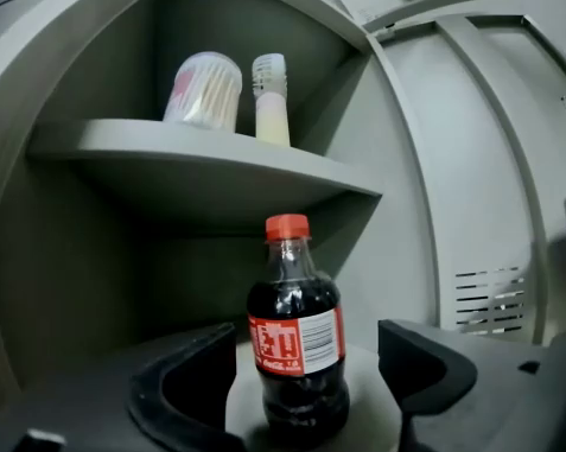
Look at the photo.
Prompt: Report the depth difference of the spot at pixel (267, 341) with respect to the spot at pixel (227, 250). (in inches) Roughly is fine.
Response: -14in, approximately.

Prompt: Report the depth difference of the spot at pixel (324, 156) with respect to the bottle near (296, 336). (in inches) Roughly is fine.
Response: 8in, approximately.

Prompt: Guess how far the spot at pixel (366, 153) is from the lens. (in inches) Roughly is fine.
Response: Its depth is about 8in.

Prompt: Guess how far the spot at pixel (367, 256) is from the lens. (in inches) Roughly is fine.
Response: The depth is 8in.

